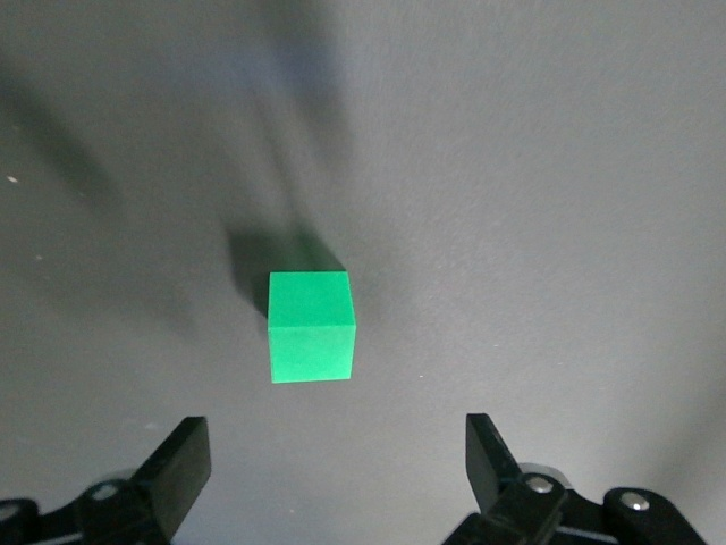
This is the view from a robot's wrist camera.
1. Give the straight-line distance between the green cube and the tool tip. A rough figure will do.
Something like 5 centimeters.
